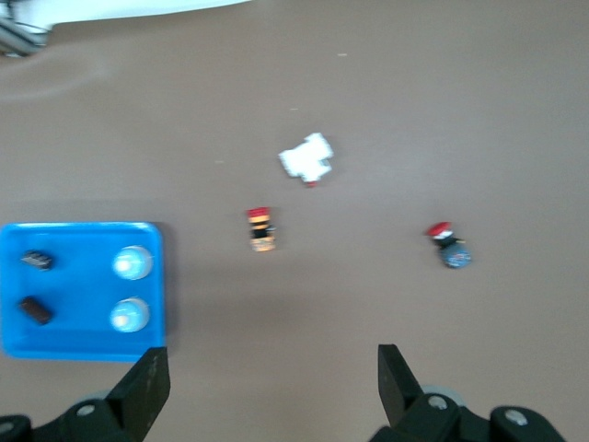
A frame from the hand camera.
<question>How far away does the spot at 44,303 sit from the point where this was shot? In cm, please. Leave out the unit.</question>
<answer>70.8</answer>
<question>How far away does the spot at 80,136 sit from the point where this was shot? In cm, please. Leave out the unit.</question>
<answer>68.7</answer>
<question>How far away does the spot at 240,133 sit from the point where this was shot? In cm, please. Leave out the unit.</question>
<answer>65.4</answer>
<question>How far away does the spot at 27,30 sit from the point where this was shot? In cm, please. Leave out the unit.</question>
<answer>67.0</answer>
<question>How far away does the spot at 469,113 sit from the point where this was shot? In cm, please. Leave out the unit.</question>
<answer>61.1</answer>
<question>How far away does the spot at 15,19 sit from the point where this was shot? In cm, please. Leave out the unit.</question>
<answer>65.9</answer>
